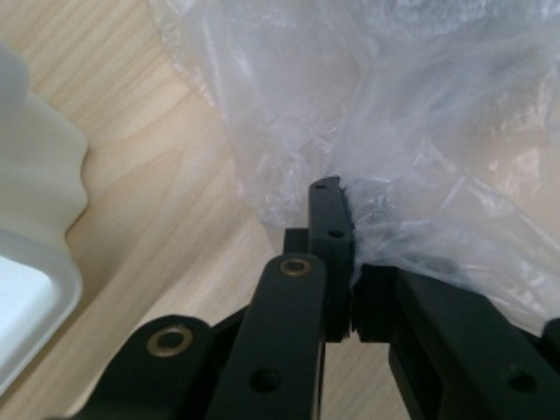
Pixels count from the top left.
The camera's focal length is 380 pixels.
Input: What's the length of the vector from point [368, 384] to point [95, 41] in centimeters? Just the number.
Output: 15.9
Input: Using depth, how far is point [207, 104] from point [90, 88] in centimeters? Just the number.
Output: 4.8
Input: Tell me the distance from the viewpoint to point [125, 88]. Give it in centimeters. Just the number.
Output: 14.7
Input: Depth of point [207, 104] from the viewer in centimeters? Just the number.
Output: 13.6
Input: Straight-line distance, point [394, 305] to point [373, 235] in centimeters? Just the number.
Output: 1.6
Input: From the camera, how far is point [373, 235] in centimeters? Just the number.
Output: 8.5
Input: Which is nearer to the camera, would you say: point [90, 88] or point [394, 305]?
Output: point [394, 305]
